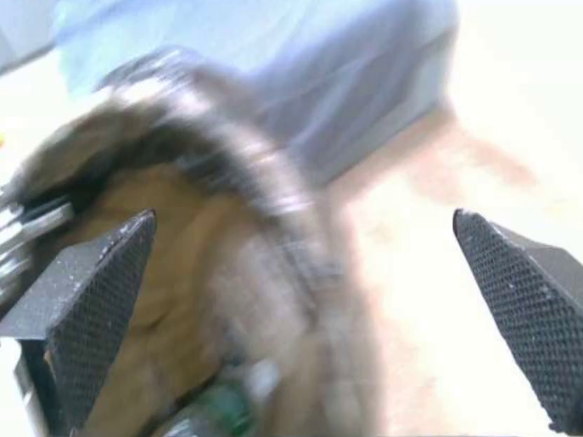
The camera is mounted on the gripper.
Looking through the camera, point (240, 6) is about 797 millimeters away.
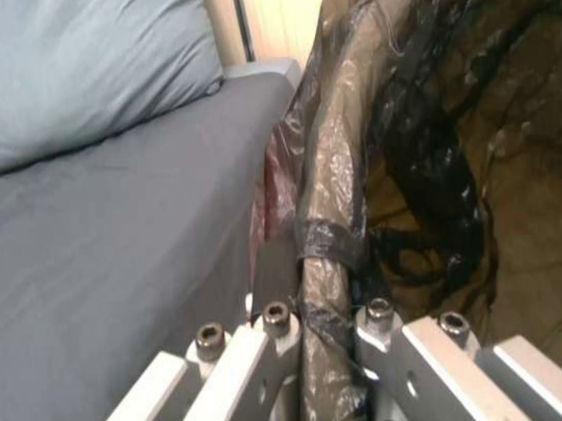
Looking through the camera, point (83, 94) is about 725 millimeters away.
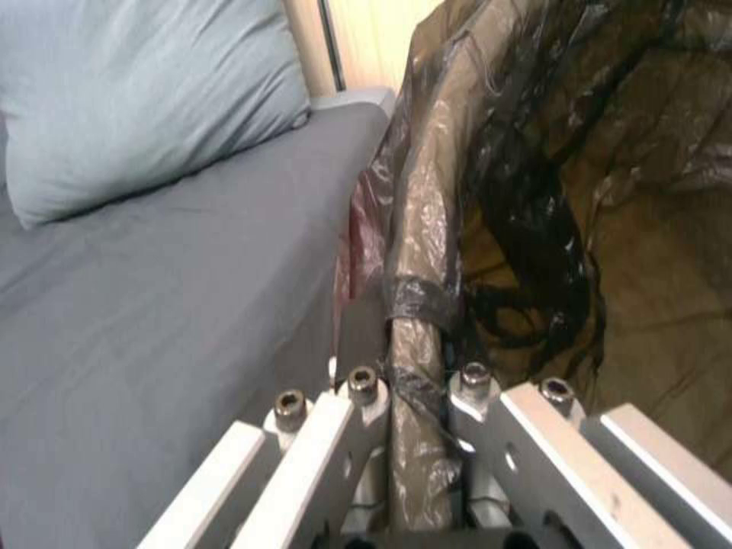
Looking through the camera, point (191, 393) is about 346 millimeters away.
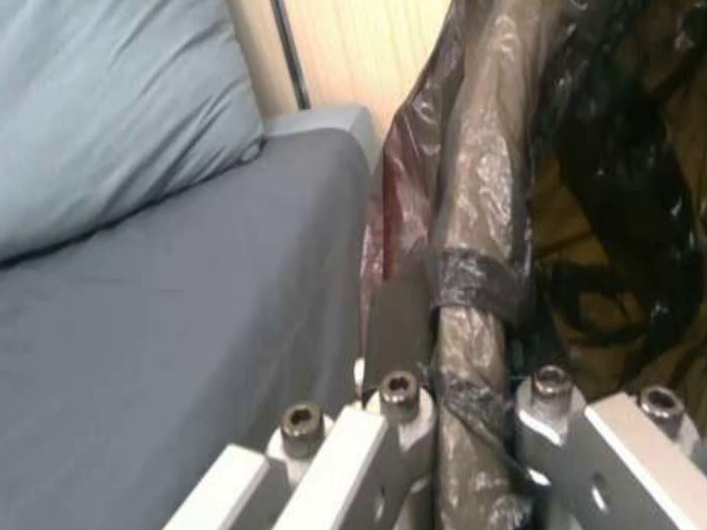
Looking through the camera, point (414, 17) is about 857 millimeters away.
